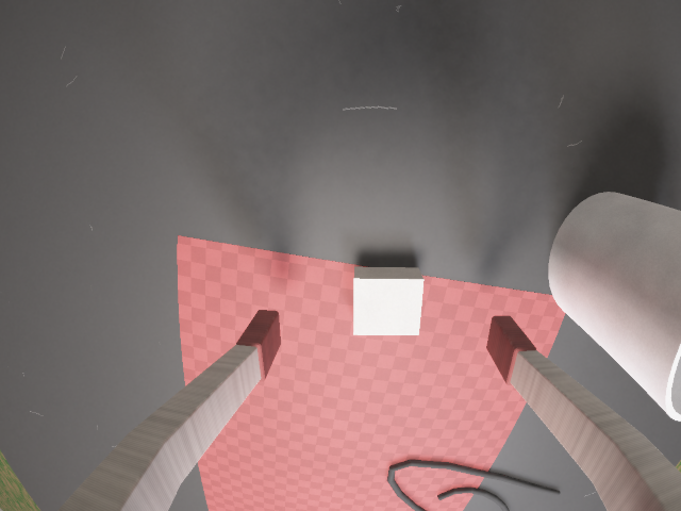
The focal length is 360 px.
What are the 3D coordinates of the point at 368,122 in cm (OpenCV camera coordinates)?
(1.3, -6.2, 15.9)

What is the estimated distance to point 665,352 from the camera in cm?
8.2

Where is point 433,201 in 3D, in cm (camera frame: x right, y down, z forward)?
(4.5, -2.6, 16.8)

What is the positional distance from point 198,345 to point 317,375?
0.246ft

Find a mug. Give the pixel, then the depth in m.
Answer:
(660, 293), 0.089 m

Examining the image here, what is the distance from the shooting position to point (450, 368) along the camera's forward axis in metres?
0.197

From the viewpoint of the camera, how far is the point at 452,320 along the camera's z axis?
18.7cm

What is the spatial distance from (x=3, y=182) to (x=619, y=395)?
1.635 feet

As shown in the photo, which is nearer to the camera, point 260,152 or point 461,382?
point 260,152

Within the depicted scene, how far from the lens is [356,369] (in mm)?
199

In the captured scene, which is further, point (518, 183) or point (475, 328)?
point (475, 328)

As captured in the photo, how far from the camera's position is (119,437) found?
0.239 m

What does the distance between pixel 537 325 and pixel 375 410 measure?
0.113m

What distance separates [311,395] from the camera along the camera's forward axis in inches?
8.16

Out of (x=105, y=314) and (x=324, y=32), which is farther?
(x=105, y=314)

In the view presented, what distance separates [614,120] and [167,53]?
0.809ft

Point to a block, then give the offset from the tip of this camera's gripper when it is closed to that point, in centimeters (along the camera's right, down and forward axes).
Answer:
(387, 300), offset (0.2, -1.3, 1.3)

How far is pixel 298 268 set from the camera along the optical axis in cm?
18.2

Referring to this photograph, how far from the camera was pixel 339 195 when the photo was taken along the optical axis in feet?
0.558
